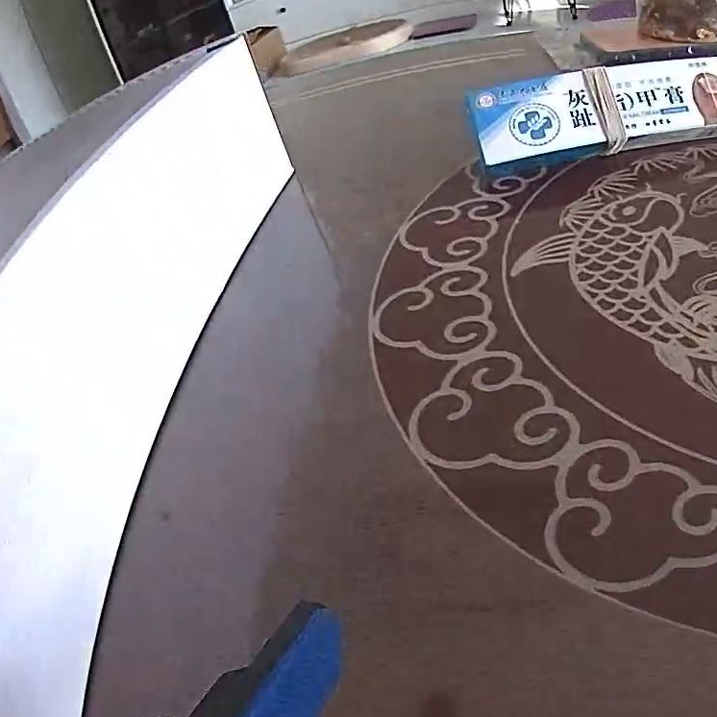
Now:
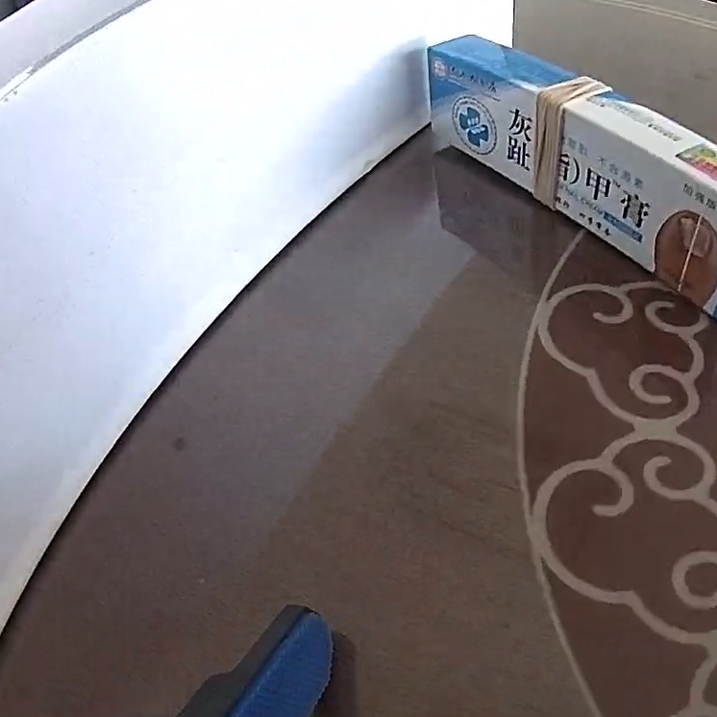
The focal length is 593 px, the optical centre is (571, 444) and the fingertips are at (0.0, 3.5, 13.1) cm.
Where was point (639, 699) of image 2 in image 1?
[524, 516]
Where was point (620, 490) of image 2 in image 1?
[461, 400]
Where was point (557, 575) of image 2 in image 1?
[439, 465]
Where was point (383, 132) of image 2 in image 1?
[223, 262]
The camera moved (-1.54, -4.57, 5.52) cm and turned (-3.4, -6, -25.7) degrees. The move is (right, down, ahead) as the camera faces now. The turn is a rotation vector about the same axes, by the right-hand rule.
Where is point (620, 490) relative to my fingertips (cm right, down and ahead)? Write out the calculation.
Same point in image 1: (461, 400)
Lens distortion: small
With the camera's turn undone = (461, 400) rotated by (3.4, 6, 25.7) degrees = (559, 337)
Parallax in y = 337 − 490 = -153 px
Pixels from centre = 337 − 444 = -107 px
Depth = (focal length × move down − pixels from centre × move ahead) ÷ parallax = (593 × (-4.57) − (-107) × 5.52) ÷ (-153) = (-2710.01 − (-590.64)) ÷ (-153) = -2119.37 ÷ (-153) = 13.9 cm
Right of the camera = (x − centre x) × depth ÷ focal length = (620 − 571) × 13.9 ÷ 593 = 1.1 cm
Down from the camera = (y − centre y) × depth ÷ focal length = (490 − 444) × 13.9 ÷ 593 = 1.1 cm
From the fingertips = (right, down, depth) − fingertips = (1.1, 1.1, 13.9) − (0.0, 3.5, 13.1) = (1.1, -2.4, 0.8) cm
Is that point where the fingertips would close? no
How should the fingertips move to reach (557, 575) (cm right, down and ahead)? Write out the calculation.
Same point in image 1: (439, 465)
Lens distortion: small
With the camera's turn undone = (439, 465) rotated by (3.4, 6, 25.7) degrees = (512, 386)
Parallax in y = 386 − 575 = -189 px
Pixels from centre = 386 − 444 = -58 px
Depth = (focal length × move down − pixels from centre × move ahead) ÷ parallax = (593 × (-4.57) − (-58) × 5.52) ÷ (-189) = (-2710.01 − (-320.16)) ÷ (-189) = -2389.85 ÷ (-189) = 12.6 cm
Right of the camera = (x − centre x) × depth ÷ focal length = (557 − 571) × 12.6 ÷ 593 = -0.3 cm
Down from the camera = (y − centre y) × depth ÷ focal length = (575 − 444) × 12.6 ÷ 593 = 2.8 cm
From the fingertips = (right, down, depth) − fingertips = (-0.3, 2.8, 12.6) − (0.0, 3.5, 13.1) = (-0.3, -0.7, -0.5) cm
Is that point where the fingertips would close? yes
